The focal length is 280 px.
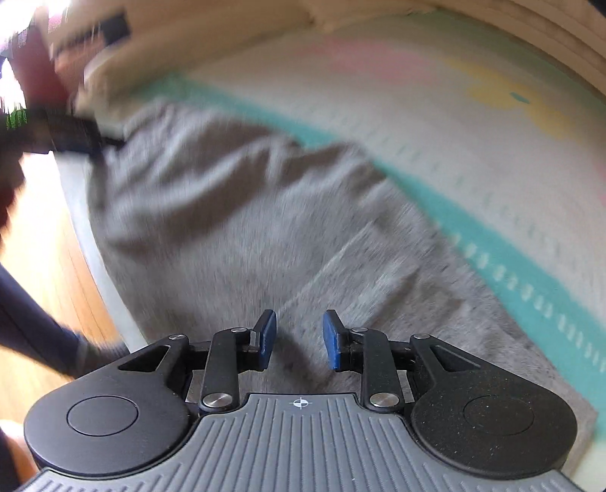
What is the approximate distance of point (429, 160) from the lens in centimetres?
27.9

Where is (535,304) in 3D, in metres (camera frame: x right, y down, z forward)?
(0.217, 0.042, 0.196)

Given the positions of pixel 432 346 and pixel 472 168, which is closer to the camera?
pixel 432 346

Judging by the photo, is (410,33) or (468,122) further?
(410,33)

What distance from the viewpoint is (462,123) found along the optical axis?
13.05 inches

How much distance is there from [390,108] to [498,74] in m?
0.439

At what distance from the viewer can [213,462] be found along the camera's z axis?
39mm

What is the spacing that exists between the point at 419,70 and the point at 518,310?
462mm

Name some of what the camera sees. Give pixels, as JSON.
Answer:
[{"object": "grey pants", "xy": [265, 226]}, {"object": "dark trouser leg", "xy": [34, 333]}]

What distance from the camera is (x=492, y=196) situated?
0.256 meters

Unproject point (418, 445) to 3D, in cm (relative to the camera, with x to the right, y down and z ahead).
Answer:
(2.3, 3.7, 4.4)

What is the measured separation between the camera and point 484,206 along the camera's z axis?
0.246 meters

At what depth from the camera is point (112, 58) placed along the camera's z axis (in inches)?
13.71

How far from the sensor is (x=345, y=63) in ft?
1.380

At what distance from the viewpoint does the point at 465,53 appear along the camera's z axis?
0.498 m

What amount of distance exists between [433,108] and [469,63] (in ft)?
1.091

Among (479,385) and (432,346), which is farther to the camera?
(432,346)
